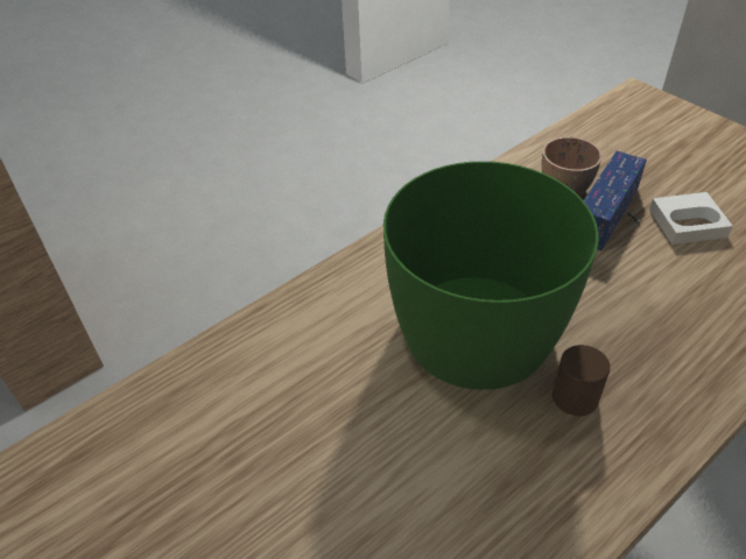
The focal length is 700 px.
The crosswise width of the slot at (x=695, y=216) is 3.8 cm.
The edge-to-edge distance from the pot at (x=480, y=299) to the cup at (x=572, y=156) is 17.8 cm.
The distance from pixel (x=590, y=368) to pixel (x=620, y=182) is 36.5 cm.
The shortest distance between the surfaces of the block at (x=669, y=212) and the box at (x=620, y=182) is 3.0 cm.
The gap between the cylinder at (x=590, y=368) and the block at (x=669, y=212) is 29.8 cm.
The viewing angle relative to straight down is 44 deg.
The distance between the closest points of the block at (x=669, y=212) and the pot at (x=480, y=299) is 23.1 cm.
